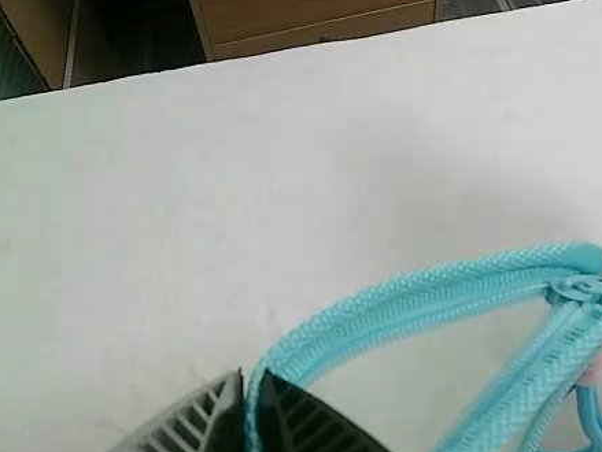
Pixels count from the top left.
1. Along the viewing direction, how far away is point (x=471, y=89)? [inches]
17 inches
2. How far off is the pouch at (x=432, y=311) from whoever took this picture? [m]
0.15 metres
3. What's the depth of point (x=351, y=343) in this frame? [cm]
14 centimetres
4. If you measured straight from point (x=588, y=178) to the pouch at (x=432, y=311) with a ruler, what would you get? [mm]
275 millimetres
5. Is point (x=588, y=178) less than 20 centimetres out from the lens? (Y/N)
N
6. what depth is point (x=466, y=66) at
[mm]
439 millimetres
